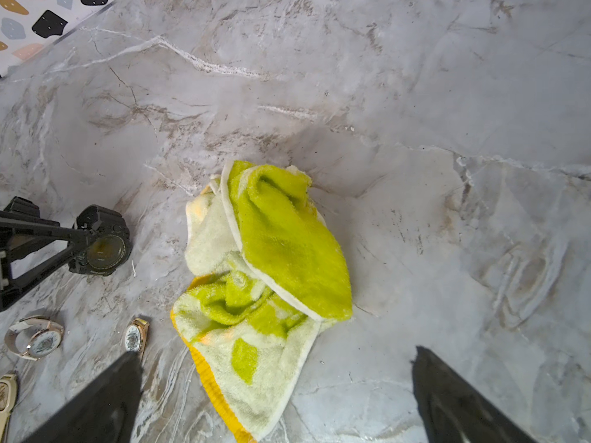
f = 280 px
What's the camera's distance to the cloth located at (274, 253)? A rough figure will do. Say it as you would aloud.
Two hundred nine millimetres.
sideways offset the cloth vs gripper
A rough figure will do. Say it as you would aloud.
Left four millimetres.
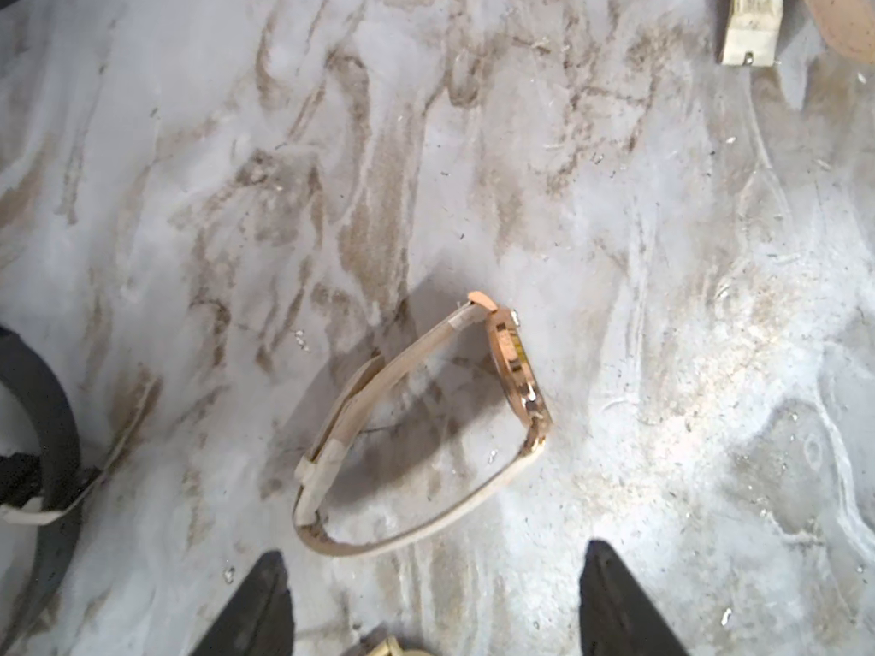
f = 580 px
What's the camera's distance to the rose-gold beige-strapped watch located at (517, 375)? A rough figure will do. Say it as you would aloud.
One hundred thirty-five millimetres.
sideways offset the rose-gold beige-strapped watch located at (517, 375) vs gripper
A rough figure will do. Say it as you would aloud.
Right twenty-two millimetres.
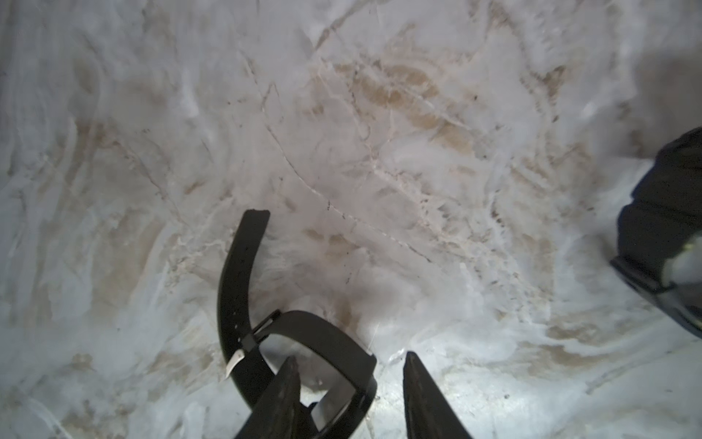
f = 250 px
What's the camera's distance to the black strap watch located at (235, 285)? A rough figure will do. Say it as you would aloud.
One hundred seventeen millimetres.
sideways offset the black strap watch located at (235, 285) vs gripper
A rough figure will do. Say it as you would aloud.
Left fifty-three millimetres.
